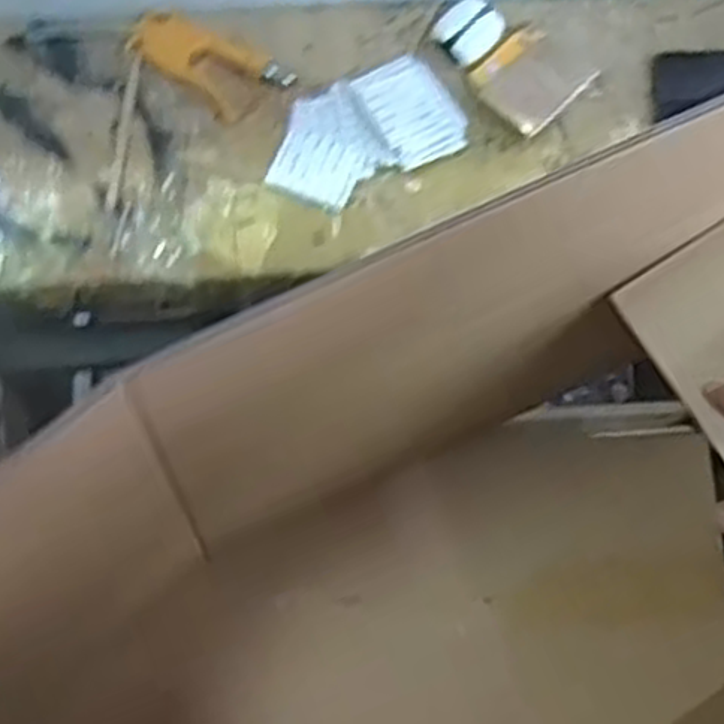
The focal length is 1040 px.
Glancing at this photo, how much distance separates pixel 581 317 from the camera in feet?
2.403

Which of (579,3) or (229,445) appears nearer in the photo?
(229,445)

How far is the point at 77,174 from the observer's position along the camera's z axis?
878 millimetres

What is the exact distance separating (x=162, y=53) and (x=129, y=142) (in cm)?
8.9

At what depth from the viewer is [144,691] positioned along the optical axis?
2.831 ft

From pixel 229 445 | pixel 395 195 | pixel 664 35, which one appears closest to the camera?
pixel 229 445

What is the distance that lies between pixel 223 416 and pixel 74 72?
0.378 m

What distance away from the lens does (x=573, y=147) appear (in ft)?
2.956

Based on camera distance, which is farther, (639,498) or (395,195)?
(639,498)

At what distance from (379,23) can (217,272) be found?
274 mm

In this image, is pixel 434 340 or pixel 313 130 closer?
pixel 434 340

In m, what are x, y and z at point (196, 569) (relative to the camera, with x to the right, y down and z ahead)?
(-0.144, 0.181, 0.896)

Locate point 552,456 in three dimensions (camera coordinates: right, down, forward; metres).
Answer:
(0.185, 0.093, 1.018)

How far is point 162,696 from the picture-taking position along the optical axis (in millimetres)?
868

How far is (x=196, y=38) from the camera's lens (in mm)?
900

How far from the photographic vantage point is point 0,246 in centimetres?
82.6

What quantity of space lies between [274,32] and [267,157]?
0.439 feet

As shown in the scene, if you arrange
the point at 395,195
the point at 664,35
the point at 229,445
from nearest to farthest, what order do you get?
the point at 229,445
the point at 395,195
the point at 664,35

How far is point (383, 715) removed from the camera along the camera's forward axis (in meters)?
0.924

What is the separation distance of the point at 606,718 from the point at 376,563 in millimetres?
270

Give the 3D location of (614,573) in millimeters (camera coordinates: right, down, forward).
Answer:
(242, 203, 1003)

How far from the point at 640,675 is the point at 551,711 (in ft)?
0.299

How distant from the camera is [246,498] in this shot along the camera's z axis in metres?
0.702
